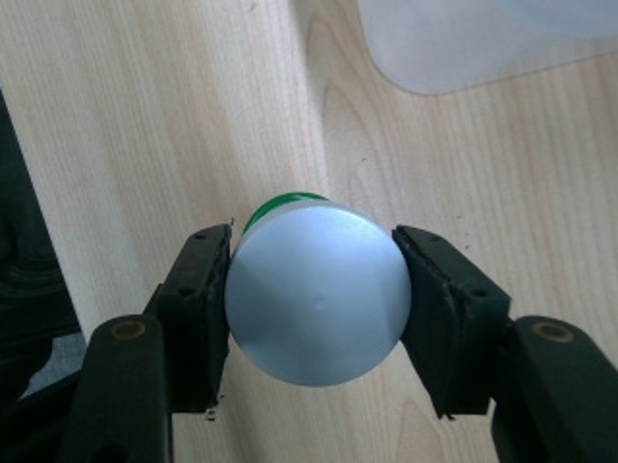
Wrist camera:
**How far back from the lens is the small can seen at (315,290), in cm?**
Roughly 8.8 centimeters

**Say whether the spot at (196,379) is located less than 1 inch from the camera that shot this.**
No

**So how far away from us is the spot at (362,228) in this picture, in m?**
Roughly 0.089 meters

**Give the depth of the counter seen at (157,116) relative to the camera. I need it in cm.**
Roughly 17.1 centimeters

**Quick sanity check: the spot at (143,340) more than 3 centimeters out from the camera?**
Yes

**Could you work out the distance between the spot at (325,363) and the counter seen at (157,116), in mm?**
Roughly 129 millimeters

